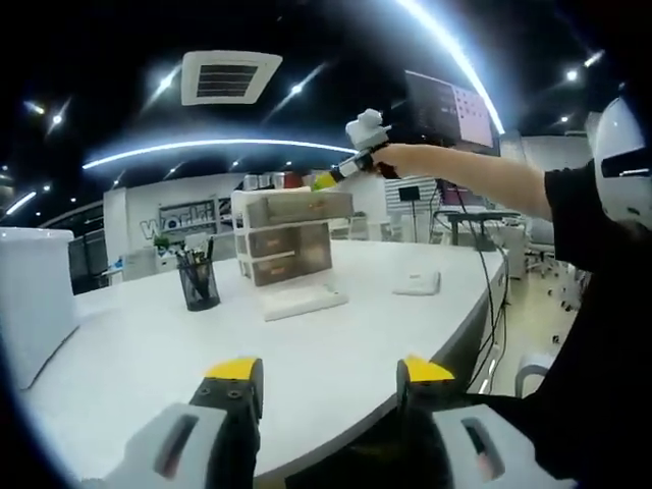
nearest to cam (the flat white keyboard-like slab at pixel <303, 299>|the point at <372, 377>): point at <372, 377>
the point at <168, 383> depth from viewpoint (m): 0.156
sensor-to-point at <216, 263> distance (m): 0.992
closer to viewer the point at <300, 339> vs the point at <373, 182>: point at <300, 339>
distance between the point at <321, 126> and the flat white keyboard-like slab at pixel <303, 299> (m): 4.083
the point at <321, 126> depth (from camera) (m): 3.539
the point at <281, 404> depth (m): 0.149
